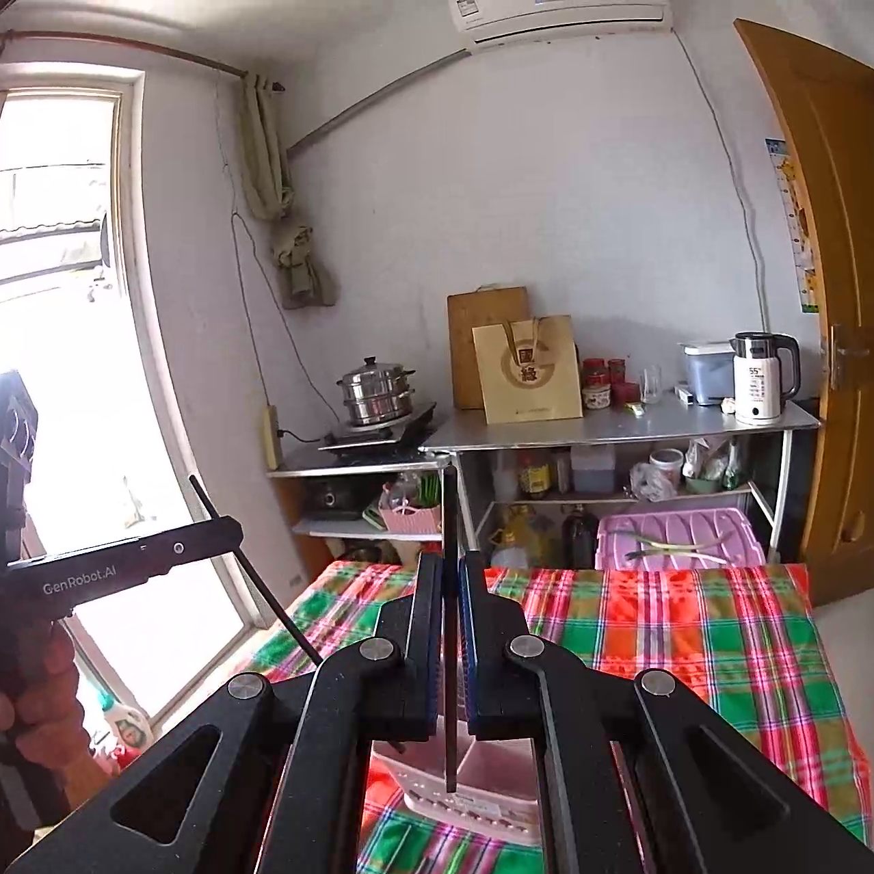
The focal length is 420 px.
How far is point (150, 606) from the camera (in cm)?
118.8
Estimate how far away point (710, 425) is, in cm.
99.9
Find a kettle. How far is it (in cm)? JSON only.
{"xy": [757, 368], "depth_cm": 85.4}
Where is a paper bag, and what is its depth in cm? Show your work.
Position in the image: (529, 375)
Edge pixels: (480, 377), (577, 365)
Apparent size = sqrt((577 - 480)^2 + (377 - 365)^2) = 98 px
True size: about 30.6 cm
Depth = focal length * true size / apparent size = 420 * 30.6 / 98 = 131.1 cm
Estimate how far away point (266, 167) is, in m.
1.251
